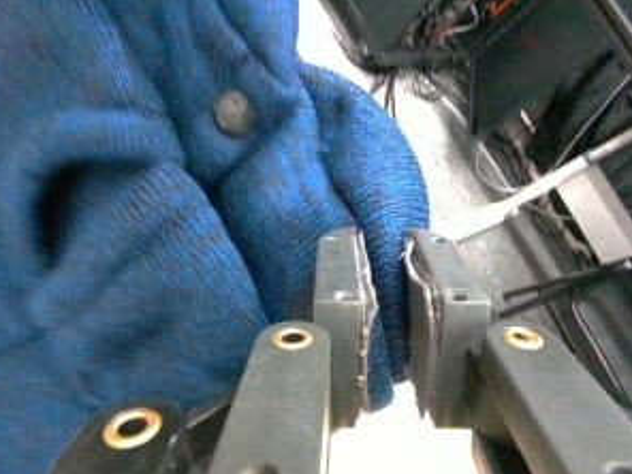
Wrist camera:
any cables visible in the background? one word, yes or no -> Yes
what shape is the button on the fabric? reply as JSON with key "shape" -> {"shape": "round"}
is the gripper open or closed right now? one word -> Open
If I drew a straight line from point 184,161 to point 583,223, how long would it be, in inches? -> I get 65.1 inches.
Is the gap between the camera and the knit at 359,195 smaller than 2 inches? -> Nope.
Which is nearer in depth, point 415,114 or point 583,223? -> Point 583,223.
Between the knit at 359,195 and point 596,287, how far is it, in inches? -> Straight line: 42.8 inches.
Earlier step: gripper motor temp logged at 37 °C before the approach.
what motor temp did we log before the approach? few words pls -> 37 °C
